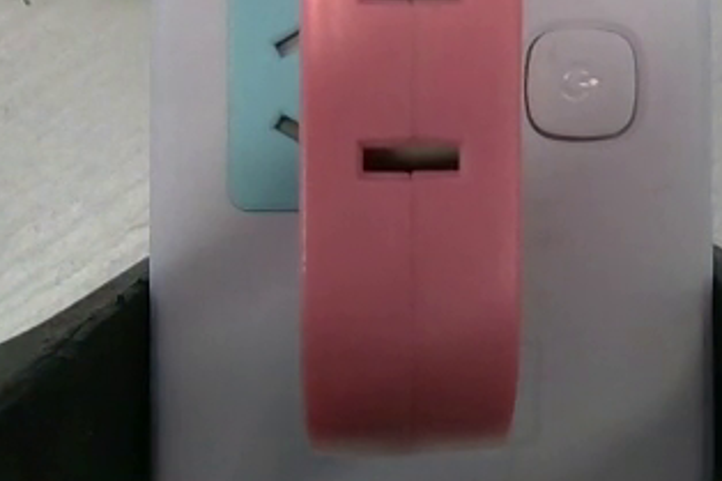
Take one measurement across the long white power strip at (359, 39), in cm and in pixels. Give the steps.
Actual size ≈ 6.9 cm
Opposite edges: (157, 39), (707, 39)
Size in the image = 707 − 157 = 550 px
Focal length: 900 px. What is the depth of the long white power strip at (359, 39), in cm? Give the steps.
Distance from the camera = focal length × actual size / size in the image = 900 × 6.9 / 550 = 11.3 cm
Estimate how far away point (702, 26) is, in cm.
11.4
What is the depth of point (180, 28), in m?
0.11
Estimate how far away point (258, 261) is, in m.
0.11
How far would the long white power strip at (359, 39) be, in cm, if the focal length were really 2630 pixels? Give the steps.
Distance from the camera = focal length × actual size / size in the image = 2630 × 6.9 / 550 = 33.0 cm
